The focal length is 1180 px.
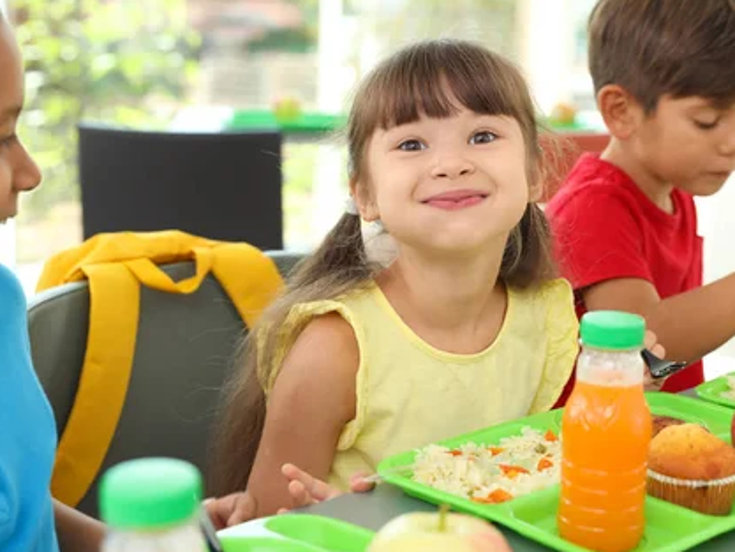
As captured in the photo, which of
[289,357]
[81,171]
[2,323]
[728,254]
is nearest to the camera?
[2,323]

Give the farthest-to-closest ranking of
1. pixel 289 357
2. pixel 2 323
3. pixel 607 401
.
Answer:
pixel 289 357 > pixel 2 323 > pixel 607 401

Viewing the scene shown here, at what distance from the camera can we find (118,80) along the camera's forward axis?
508cm

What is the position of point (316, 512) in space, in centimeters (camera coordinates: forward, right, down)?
(101, -4, 20)

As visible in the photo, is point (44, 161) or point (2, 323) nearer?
point (2, 323)

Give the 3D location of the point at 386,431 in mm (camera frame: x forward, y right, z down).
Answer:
(1418, 23, 187)

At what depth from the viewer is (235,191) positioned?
2614 mm

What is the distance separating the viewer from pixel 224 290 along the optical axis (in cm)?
157

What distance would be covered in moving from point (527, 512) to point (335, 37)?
163 inches

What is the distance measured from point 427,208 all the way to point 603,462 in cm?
49

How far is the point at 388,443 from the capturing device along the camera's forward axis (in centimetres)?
142

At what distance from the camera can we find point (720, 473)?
3.35ft

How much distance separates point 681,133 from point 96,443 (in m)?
1.00

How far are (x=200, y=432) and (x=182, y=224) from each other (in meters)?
1.14

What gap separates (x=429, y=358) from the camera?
56.8 inches

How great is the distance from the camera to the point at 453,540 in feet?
2.39

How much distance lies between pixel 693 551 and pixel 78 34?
446 centimetres

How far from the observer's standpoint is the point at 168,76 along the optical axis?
5.13m

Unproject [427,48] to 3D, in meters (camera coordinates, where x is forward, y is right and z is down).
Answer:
(1.41, 0.07, -0.27)

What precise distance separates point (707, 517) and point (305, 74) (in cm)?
426

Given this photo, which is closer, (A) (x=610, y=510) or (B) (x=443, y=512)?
(B) (x=443, y=512)

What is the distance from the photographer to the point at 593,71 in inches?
77.9

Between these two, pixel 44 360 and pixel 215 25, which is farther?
pixel 215 25
